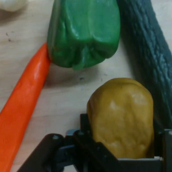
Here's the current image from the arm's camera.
### At what distance from the camera does the carrot @ (18,114) appear?
21.6 centimetres

### Of the surface at (110,24) and the potato @ (121,117), which lies nearer to the camera?
The potato @ (121,117)

### What distance is the surface at (134,147) from the camera at?
14.3 centimetres

### What depth does the camera see the green pepper @ (85,32) at?
18.9 centimetres

### i need the depth for the surface at (10,85)
24.7 centimetres

### What depth does the camera see the surface at (80,152) at?
12.4 centimetres

